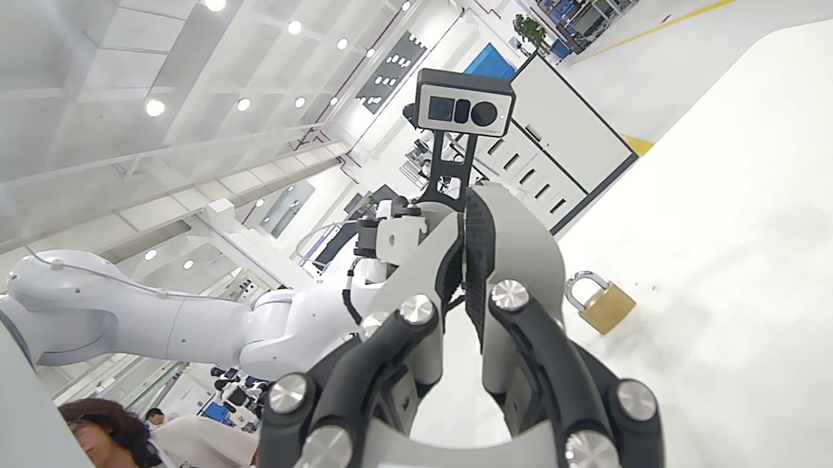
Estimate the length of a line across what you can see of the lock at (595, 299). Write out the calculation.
Actual size ≈ 4.2 cm
Edges: (581, 317), (611, 282)
Size in pixels = sqrt((611 - 581)^2 + (317 - 282)^2) = 46 px
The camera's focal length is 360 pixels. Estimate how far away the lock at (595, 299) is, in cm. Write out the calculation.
Distance = focal length * actual size / size in pixels = 360 * 4.2 / 46 = 32.9 cm
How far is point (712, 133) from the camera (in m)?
0.403
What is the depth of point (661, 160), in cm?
46.0
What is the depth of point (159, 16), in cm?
297.4
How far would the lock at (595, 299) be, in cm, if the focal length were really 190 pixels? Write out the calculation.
Distance = focal length * actual size / size in pixels = 190 * 4.2 / 46 = 17.3 cm
